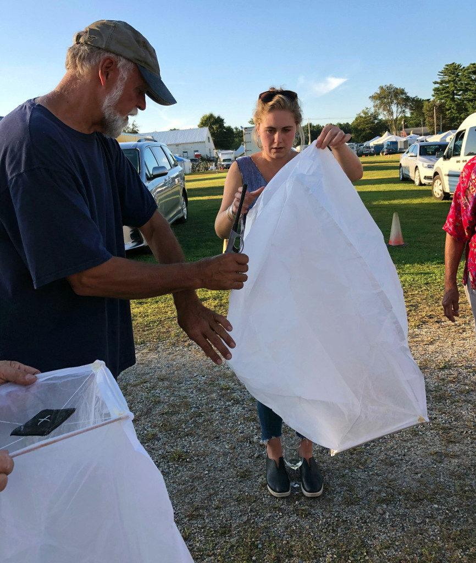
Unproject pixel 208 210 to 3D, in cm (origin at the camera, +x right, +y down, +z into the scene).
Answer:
(-90, -213, 1404)

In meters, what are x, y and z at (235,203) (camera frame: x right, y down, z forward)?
(-0.01, -0.35, 2.06)

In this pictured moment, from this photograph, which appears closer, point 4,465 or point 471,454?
point 4,465

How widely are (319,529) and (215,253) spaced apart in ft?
20.1

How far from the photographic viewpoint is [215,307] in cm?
541

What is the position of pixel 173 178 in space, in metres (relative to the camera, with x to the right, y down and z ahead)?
(-1.45, -2.34, 10.57)

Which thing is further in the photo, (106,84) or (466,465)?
(466,465)

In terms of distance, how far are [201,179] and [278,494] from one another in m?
32.2

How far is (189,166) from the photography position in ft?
149

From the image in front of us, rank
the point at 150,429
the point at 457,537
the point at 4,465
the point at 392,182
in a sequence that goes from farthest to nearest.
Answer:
1. the point at 392,182
2. the point at 150,429
3. the point at 457,537
4. the point at 4,465

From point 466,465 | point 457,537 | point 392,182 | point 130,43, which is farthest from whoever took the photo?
point 392,182

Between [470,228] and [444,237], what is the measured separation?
20.8 feet

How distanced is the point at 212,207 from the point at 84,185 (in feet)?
43.5

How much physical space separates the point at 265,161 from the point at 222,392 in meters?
1.84

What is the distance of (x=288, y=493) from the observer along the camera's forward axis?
2.38 meters

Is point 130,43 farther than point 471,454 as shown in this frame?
No

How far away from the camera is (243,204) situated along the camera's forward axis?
200cm

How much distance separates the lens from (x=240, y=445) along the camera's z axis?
113 inches

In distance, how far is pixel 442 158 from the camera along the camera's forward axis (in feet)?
41.1

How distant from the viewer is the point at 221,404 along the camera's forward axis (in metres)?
3.36

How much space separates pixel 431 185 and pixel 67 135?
17.5 meters

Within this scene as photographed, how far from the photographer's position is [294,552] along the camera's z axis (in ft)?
6.65

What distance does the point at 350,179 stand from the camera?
7.34 feet
